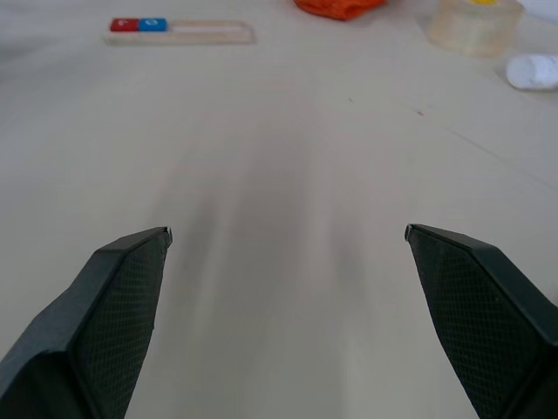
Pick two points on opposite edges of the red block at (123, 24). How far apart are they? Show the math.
Real span ≈ 3.2 cm
Edges: (111, 24), (137, 24)
Span in pixels = 137 - 111 = 26 px
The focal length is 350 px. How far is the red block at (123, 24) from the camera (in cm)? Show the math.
Distance = focal length * real span / span in pixels = 350 * 3.2 / 26 = 43.1 cm
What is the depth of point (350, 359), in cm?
15.5
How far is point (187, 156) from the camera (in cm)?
26.3
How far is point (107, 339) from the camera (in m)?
0.063
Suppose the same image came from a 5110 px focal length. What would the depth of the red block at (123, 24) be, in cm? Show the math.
Distance = focal length * real span / span in pixels = 5110 * 3.2 / 26 = 628.9 cm
